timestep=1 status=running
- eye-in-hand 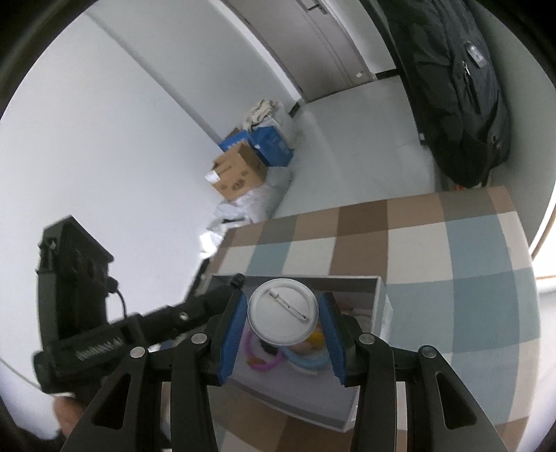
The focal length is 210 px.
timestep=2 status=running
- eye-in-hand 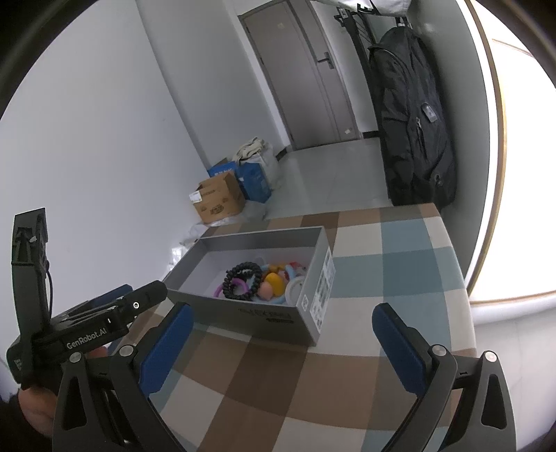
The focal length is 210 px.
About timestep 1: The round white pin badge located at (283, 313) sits 12 cm from the camera.
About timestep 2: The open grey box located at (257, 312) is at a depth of 16 cm.
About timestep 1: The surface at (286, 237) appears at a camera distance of 29 cm.
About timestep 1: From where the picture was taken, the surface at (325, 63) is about 161 cm away.
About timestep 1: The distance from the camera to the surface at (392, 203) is 22 cm.
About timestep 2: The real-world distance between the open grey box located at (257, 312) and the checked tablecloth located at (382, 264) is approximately 15 cm.
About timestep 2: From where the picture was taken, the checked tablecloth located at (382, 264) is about 22 cm away.
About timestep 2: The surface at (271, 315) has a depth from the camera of 16 cm.
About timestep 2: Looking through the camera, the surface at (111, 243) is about 78 cm away.
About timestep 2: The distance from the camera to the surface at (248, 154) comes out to 142 cm.
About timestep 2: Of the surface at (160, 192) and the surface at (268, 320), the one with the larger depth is the surface at (160, 192).
